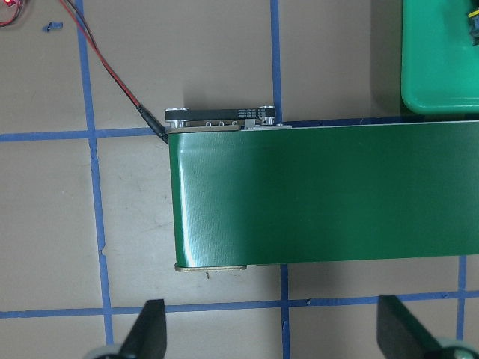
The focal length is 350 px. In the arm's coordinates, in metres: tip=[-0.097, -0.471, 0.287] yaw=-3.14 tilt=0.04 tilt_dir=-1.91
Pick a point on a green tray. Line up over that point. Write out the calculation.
Green tray: pixel (439, 54)
Where the gripper would land: (251, 218)
Gap right in the picture ≈ 0.238 m
Gap up in the picture ≈ 0.189 m
Picture right, in the arm's axes = (cos(yaw), sin(yaw)) = (cos(-3.14), sin(-3.14)) = (-1.000, -0.002)
Picture up, in the arm's axes = (-sin(yaw), cos(yaw)) = (0.002, -1.000)
Move = gap right × picture right + gap up × picture up = 0.238 × (-1.000, -0.002) + 0.189 × (0.002, -1.000) = (-0.238, -0.189) m
Goal = tip + move = (-0.097, -0.471) + (-0.238, -0.189) = (-0.335, -0.660) m
Distance to move = √((-0.238)² + (-0.189)²) = 0.304 m
Lined up to begin with (within 0.02 m)? 0.304 ≥ 0.02, so no
